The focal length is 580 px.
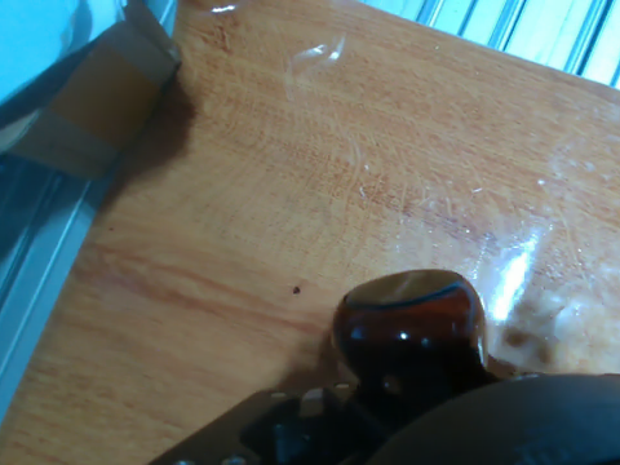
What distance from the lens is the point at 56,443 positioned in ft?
1.185

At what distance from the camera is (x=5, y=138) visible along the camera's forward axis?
24.0 cm

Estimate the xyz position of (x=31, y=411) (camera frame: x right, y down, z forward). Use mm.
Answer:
(-174, 112, 367)

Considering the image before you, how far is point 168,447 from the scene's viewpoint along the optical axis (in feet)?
1.141

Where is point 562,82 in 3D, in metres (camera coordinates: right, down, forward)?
(0.144, -0.086, 0.333)

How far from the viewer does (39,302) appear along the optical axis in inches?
14.83

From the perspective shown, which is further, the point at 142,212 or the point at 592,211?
the point at 142,212

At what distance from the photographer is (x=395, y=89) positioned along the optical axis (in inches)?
13.78

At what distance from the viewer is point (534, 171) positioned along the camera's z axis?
32.9 centimetres

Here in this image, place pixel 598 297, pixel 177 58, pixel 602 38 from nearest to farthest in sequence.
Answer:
pixel 598 297, pixel 602 38, pixel 177 58

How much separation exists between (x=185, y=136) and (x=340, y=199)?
108 millimetres

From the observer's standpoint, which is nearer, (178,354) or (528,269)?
(528,269)

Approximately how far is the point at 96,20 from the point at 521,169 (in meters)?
0.233

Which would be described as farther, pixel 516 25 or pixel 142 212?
pixel 142 212

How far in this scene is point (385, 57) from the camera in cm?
35.4

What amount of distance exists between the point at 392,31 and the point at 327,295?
0.538 ft

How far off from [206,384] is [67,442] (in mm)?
95

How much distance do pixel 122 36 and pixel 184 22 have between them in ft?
0.272

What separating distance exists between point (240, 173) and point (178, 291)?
0.082m

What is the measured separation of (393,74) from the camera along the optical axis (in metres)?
0.352

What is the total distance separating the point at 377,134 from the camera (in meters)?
0.348

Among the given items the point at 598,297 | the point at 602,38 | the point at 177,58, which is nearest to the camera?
the point at 598,297

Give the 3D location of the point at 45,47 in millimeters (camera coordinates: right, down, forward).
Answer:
(-94, -66, 211)
